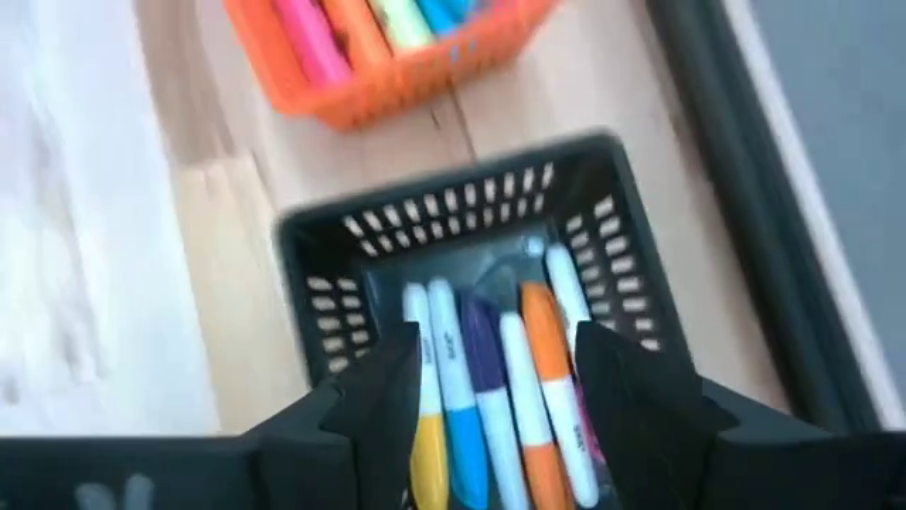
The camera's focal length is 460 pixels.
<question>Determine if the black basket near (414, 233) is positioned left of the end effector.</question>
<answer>yes</answer>
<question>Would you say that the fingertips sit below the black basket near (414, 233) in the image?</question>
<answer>yes</answer>
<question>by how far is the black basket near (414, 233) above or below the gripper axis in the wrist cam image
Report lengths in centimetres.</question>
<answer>up: 0.3 cm</answer>
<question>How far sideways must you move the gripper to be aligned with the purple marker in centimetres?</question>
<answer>left: 0.1 cm</answer>
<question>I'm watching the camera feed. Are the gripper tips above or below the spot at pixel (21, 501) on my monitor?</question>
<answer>above</answer>
